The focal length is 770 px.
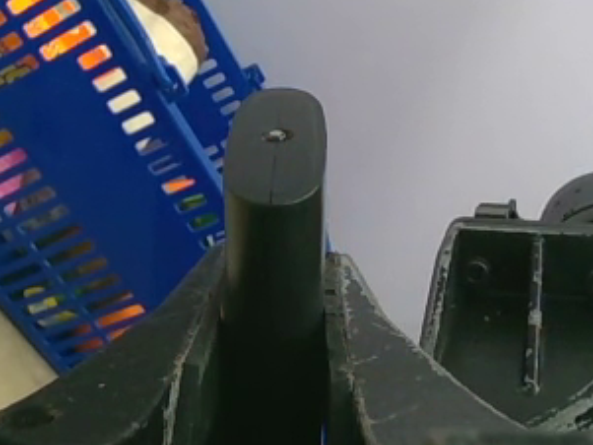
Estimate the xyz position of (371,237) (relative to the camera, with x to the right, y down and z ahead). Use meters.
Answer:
(0.079, 0.014, 0.811)

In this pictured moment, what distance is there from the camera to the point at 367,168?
795 millimetres

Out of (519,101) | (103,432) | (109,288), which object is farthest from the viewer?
(519,101)

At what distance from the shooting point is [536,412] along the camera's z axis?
0.160m

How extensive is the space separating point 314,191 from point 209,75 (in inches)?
25.83

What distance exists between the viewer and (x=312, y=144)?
10.6 cm

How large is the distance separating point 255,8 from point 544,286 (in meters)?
0.633

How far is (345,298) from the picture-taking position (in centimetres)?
11.8

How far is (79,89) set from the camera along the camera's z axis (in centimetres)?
46.5

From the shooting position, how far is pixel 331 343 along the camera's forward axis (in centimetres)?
10.5

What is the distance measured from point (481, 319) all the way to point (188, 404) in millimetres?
112

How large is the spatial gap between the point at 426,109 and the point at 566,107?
0.462 ft

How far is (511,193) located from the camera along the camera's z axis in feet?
2.572

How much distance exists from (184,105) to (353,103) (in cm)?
17.2

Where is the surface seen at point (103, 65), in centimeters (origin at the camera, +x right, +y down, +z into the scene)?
(-11.5, -9.4, 45.4)

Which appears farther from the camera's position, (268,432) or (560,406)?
(560,406)

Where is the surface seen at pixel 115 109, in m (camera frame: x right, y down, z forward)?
(-0.111, -0.070, 0.472)

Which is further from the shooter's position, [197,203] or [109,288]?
[109,288]

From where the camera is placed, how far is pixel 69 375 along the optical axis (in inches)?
3.52

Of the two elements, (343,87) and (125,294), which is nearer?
(125,294)

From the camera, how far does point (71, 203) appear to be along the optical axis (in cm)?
51.3

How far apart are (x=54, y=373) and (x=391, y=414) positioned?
0.567 metres

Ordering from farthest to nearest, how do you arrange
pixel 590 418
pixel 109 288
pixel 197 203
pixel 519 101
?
pixel 519 101 > pixel 109 288 > pixel 197 203 > pixel 590 418
